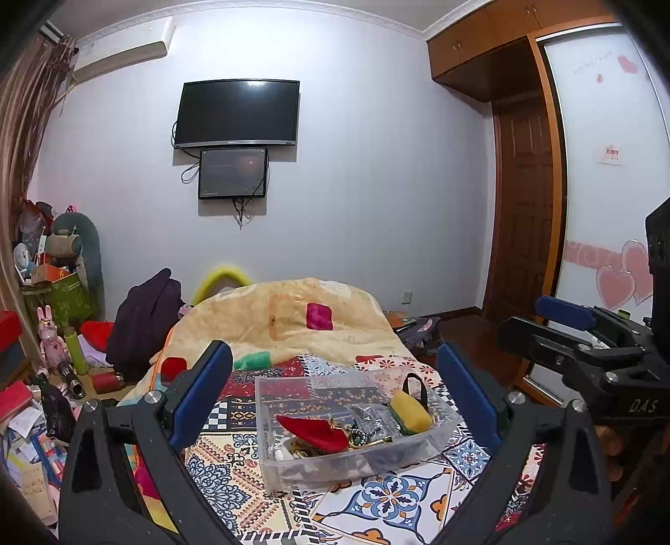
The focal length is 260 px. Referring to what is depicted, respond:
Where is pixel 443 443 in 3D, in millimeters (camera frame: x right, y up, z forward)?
(148, -236, 273)

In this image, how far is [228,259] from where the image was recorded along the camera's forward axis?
1.460 metres

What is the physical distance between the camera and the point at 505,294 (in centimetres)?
189.8

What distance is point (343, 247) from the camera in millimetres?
1671

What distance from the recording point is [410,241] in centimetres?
181.9

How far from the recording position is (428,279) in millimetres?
1963

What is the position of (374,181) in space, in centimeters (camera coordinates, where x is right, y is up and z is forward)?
(26.0, 59.3, 162.8)

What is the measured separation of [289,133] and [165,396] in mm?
1518

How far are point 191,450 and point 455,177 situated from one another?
2204 millimetres

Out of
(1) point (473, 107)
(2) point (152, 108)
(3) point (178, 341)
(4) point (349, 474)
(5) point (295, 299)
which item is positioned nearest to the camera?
(4) point (349, 474)

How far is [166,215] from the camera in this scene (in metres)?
1.270

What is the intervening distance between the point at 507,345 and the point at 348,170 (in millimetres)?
1598

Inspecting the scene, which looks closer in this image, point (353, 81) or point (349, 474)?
point (349, 474)

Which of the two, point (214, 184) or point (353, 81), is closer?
point (214, 184)

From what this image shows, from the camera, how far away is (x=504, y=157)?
177.0 cm

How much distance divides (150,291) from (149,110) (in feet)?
3.975

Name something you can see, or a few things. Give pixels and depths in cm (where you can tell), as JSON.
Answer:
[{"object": "clear plastic bin", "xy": [268, 403]}, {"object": "yellow blanket", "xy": [293, 319], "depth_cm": 75.6}, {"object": "red pouch", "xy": [316, 432], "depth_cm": 24.9}, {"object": "wardrobe", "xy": [607, 168]}, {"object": "yellow sponge-like pouch", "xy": [413, 410], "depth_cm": 28.0}]

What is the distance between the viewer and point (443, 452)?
11.18 inches
